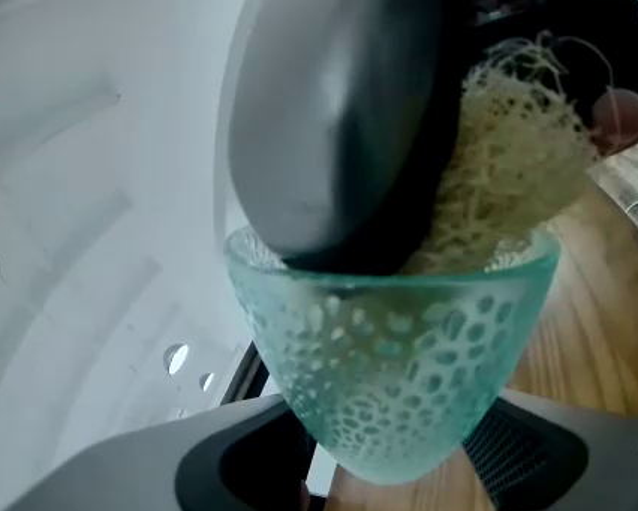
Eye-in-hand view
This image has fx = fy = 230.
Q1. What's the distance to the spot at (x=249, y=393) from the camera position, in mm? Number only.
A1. 495

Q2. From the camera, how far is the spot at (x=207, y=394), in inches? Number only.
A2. 176.4

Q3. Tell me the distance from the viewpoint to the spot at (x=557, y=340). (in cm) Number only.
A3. 12.9

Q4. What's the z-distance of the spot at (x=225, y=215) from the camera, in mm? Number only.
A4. 2640

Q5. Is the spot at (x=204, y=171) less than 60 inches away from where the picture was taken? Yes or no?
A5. no

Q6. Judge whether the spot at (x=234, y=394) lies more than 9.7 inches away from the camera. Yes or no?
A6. yes

